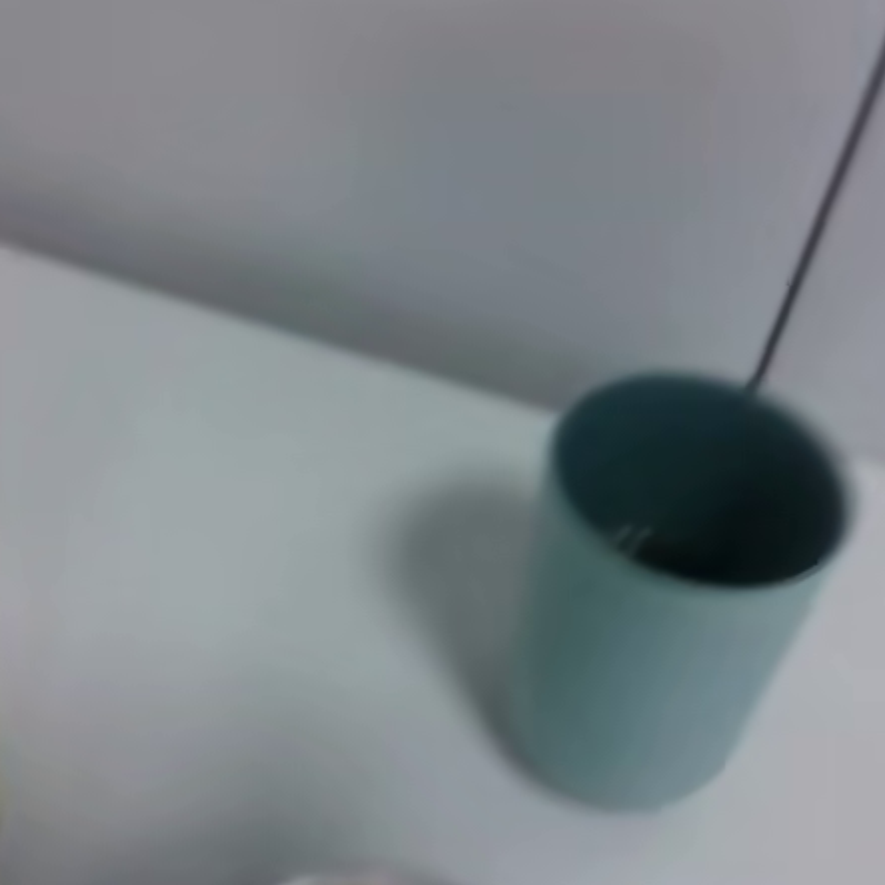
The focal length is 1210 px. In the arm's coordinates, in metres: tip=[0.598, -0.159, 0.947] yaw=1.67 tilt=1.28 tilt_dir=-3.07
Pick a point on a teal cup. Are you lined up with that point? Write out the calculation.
Teal cup: pixel (696, 506)
Where the gripper would land if lowered vertically: below the picture
Gap right in the picture ≈ 0.095 m
Gap up in the picture ≈ 0.173 m
Picture right, in the arm's axes = (cos(yaw), sin(yaw)) = (cos(1.67), sin(1.67)) = (-0.099, 0.995)
Picture up, in the arm's axes = (-sin(yaw), cos(yaw)) = (-0.995, -0.099)
Move = gap right × picture right + gap up × picture up = 0.095 × (-0.099, 0.995) + 0.173 × (-0.995, -0.099) = (-0.182, 0.077) m
Goal = tip + move = (0.598, -0.159) + (-0.182, 0.077) = (0.416, -0.082) m
Length of the move = √((-0.182)² + 0.077²) = 0.198 m
Lined up (within 0.02 m)? 0.198 ≥ 0.02, so no
